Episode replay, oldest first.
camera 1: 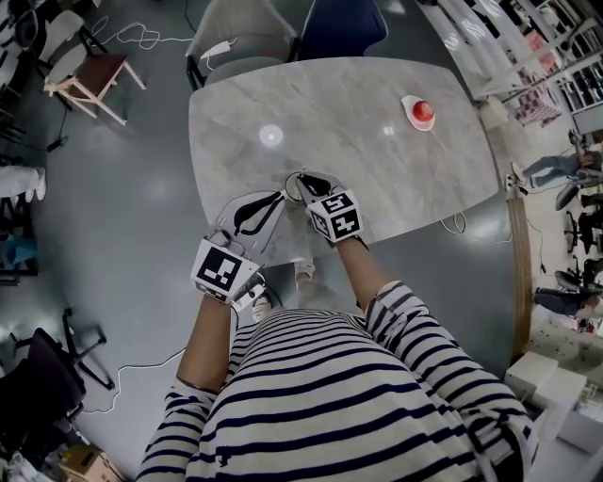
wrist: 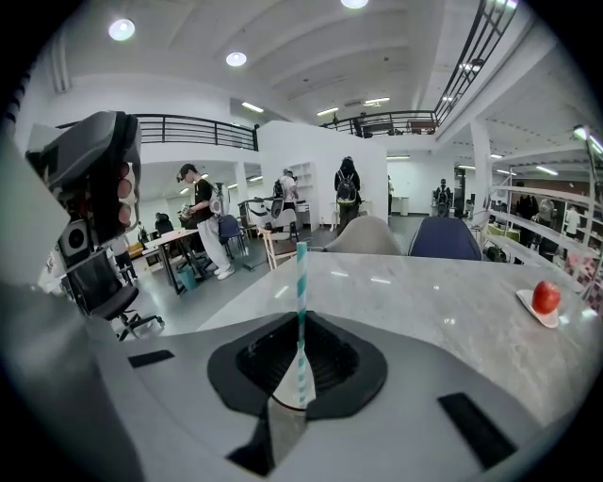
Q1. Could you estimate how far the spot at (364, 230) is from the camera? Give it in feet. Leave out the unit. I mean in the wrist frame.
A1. 2.9

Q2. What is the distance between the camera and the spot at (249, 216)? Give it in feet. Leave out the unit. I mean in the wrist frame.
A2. 11.4

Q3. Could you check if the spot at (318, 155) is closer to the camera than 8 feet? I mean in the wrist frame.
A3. no

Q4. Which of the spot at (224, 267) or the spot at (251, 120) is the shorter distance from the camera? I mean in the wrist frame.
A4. spot at (224, 267)

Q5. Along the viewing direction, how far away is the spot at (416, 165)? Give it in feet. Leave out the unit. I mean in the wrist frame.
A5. 12.2

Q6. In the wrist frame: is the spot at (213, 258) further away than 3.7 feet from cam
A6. yes

